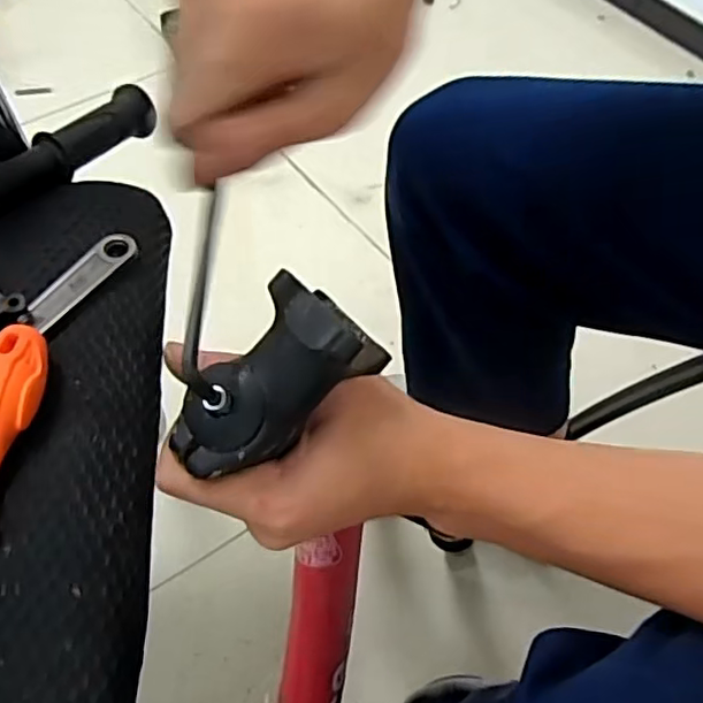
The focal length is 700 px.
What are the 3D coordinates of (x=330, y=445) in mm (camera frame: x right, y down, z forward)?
(-9, 37, 272)

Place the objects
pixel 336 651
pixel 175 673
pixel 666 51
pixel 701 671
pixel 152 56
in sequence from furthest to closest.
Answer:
pixel 666 51 > pixel 152 56 > pixel 175 673 > pixel 336 651 > pixel 701 671

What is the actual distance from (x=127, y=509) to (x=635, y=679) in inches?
8.57

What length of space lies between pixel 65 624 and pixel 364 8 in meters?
0.258

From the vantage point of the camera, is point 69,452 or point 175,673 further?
point 175,673

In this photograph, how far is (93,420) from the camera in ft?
1.078

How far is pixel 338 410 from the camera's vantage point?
28.2 cm

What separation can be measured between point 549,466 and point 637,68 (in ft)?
4.540

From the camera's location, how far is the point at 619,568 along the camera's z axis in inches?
10.71

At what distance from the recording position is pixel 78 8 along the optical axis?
4.297 ft

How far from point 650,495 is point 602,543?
0.080ft

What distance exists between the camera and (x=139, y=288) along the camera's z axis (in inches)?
15.32

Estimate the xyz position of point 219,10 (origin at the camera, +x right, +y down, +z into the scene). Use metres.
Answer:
(-0.041, -0.101, 0.214)

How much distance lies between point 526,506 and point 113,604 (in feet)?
0.583

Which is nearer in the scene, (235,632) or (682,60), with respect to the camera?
(235,632)

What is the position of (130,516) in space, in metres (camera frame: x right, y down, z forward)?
(-0.104, 0.078, 0.313)

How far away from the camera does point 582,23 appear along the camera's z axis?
1.456 metres

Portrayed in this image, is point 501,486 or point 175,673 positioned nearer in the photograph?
point 501,486

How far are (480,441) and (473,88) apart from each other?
0.278m

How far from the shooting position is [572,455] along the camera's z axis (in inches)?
11.20

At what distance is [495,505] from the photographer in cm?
28.5

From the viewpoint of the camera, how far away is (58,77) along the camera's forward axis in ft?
3.926

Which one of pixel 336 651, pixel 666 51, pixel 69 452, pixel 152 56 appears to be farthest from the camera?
pixel 666 51
